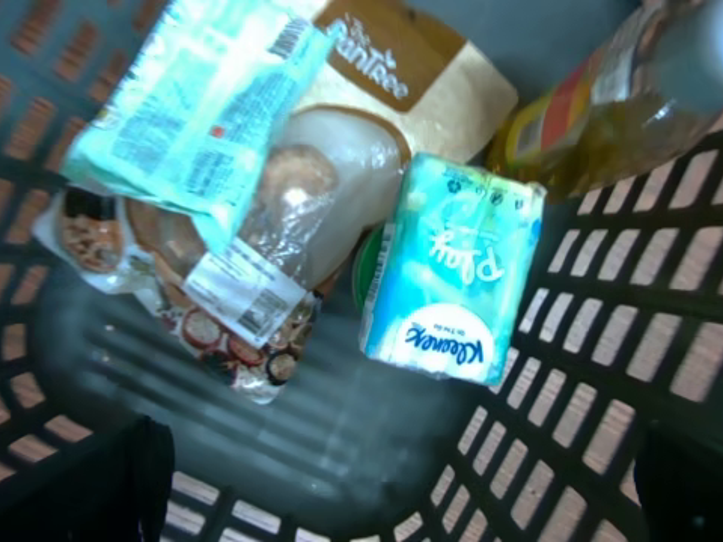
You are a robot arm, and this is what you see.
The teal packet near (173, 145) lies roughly 17cm from the fingertips.
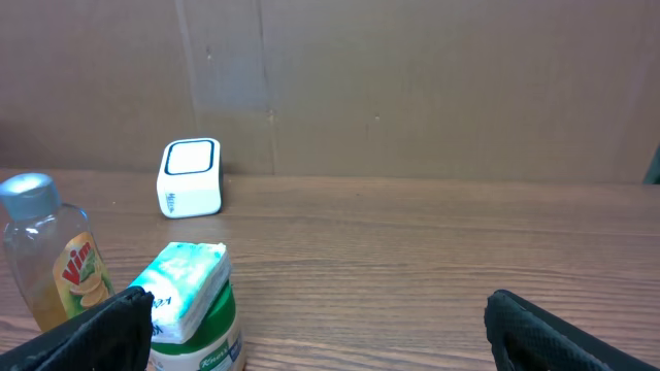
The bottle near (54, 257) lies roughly 26cm from the fingertips.
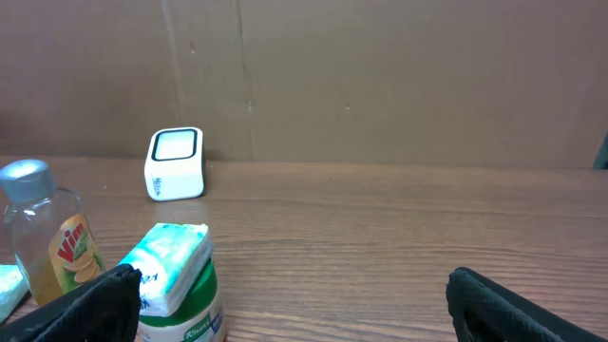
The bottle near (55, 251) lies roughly 26cm from the fingertips.
